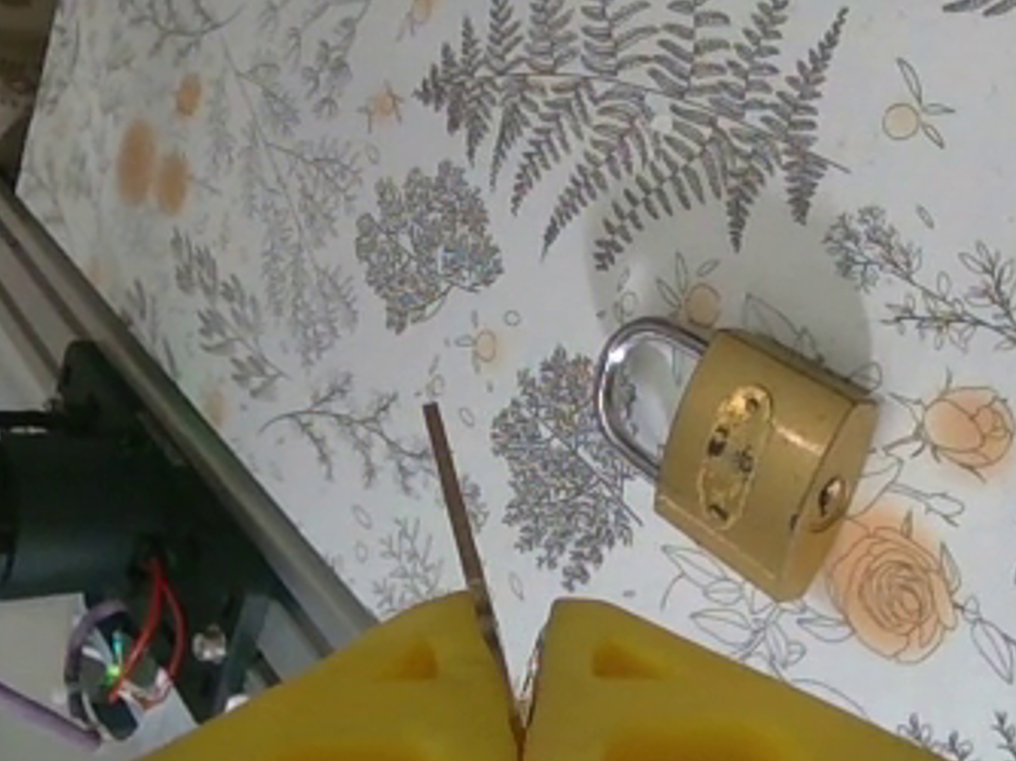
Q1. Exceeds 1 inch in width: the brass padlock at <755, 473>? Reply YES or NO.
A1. YES

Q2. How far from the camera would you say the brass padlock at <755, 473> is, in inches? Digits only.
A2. 10.0

